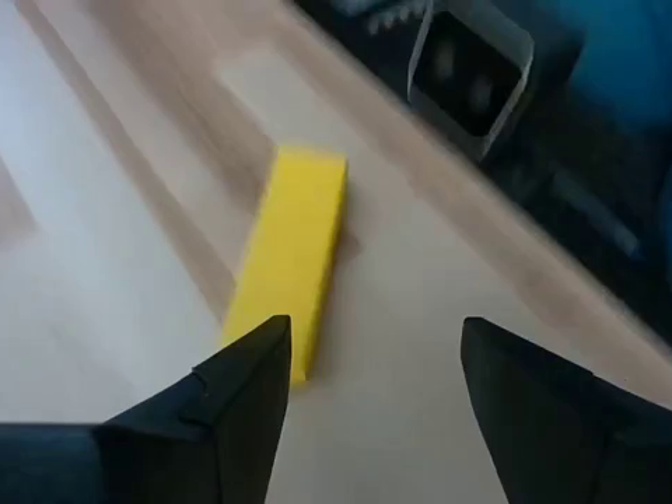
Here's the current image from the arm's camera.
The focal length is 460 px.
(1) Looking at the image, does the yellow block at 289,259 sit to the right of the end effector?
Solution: no
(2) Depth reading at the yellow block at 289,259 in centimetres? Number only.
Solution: 14.1
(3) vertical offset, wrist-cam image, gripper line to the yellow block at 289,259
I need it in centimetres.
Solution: up 0.6
